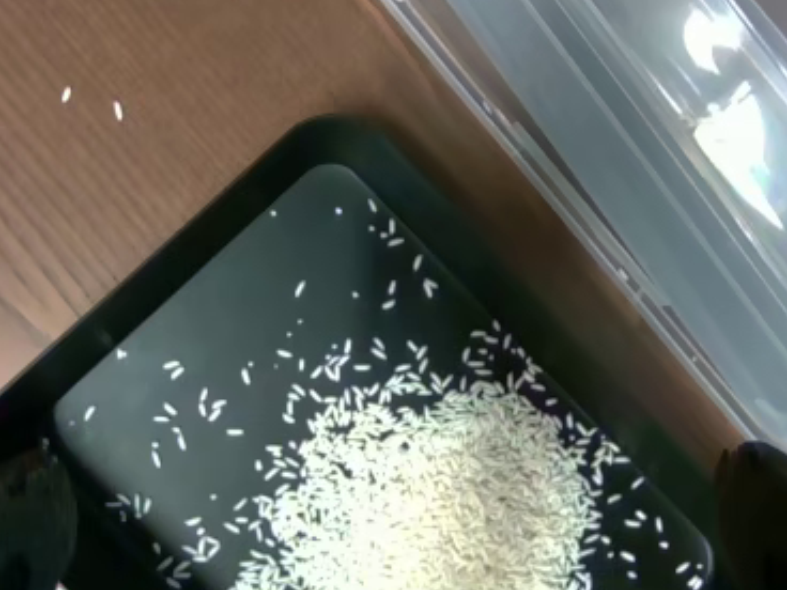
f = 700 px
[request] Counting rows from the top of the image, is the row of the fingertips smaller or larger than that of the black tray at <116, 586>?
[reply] Smaller
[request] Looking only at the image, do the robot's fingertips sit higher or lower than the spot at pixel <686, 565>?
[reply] Higher
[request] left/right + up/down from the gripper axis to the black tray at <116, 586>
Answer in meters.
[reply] 0.104 meters to the left, then 0.163 meters down
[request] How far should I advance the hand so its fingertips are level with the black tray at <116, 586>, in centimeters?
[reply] Approximately 10.7 centimeters
